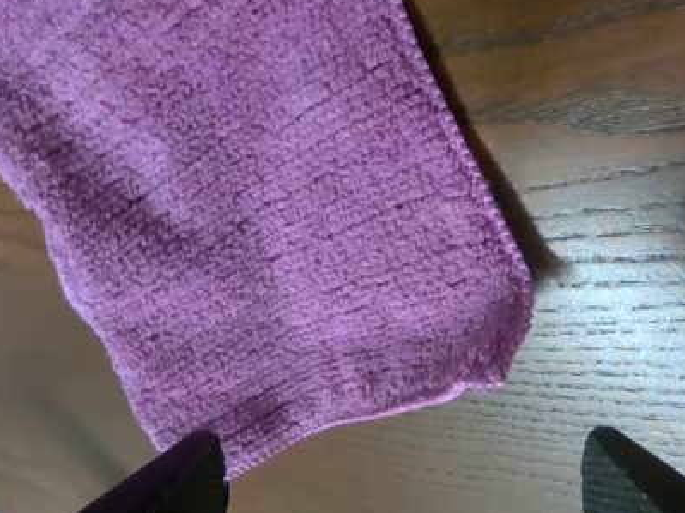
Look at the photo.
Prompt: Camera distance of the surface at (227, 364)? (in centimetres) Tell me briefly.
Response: Depth: 18.5 cm.

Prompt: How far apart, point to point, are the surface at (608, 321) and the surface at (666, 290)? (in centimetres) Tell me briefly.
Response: approx 1.5 cm

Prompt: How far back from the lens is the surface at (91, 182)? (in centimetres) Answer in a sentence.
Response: Its depth is about 16.5 cm.

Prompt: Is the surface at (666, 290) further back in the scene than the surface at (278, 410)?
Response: no

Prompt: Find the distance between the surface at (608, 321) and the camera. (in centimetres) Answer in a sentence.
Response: The depth is 12.0 cm.

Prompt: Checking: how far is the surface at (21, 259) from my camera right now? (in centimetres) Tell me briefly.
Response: Close to 31.1 cm.

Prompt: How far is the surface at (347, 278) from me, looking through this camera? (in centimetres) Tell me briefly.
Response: Roughly 15.7 cm from the viewpoint.

